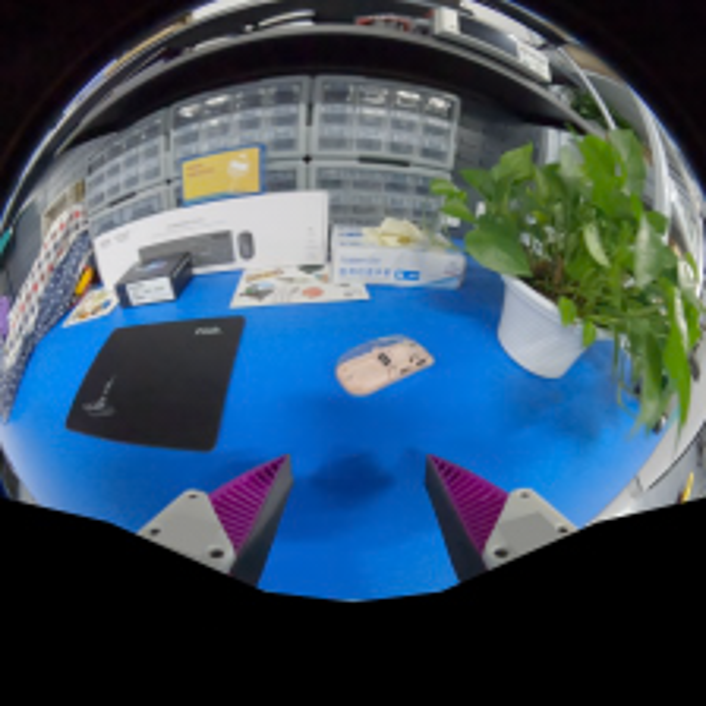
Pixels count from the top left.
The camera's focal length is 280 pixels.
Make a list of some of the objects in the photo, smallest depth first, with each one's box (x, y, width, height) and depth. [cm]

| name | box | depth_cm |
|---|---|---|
| black mouse pad | [66, 318, 180, 133] | 25.6 |
| beige computer mouse | [337, 337, 98, 60] | 29.0 |
| yellow box | [183, 145, 82, 60] | 34.6 |
| small black box | [117, 252, 75, 54] | 36.2 |
| blue white glove box | [331, 224, 135, 66] | 40.9 |
| sticker sheet | [230, 265, 139, 44] | 42.3 |
| clear plastic drawer cabinet | [170, 161, 136, 47] | 42.4 |
| white keyboard box | [95, 192, 233, 95] | 43.4 |
| clear plastic drawer cabinet | [309, 161, 139, 69] | 47.2 |

